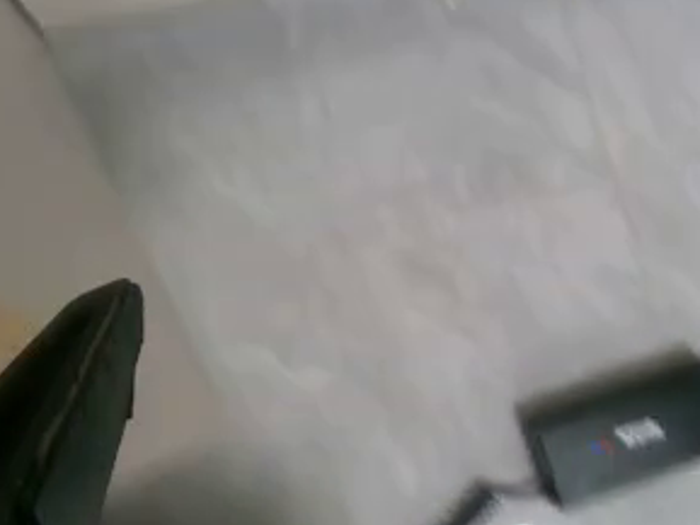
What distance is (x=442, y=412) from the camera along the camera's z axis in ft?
2.56

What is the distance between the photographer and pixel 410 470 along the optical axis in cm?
77.2

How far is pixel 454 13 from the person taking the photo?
0.84m

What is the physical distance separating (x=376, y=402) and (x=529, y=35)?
414mm

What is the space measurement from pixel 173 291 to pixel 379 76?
302 mm

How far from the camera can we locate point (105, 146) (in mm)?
812

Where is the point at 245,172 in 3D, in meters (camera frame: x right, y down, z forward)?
(-0.104, -0.088, 0.807)

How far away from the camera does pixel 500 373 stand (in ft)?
2.58

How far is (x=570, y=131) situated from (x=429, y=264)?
0.20 m

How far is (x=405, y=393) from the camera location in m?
0.78

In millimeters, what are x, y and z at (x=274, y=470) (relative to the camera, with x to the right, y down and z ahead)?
(-74, 205, 765)

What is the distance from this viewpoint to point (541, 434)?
73.2 cm

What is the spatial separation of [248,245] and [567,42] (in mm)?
395

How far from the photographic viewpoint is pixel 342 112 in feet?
2.69

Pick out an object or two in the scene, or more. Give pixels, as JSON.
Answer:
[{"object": "cable", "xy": [635, 427]}]
